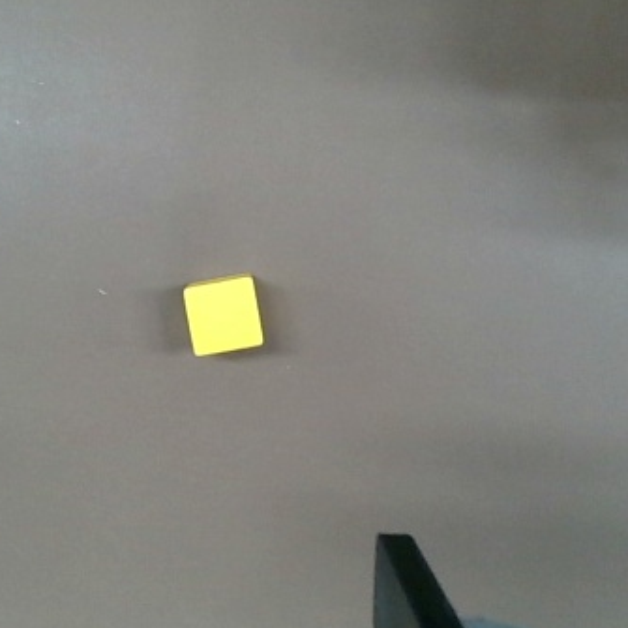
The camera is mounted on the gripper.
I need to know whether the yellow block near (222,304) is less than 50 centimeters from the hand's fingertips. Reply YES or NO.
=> YES
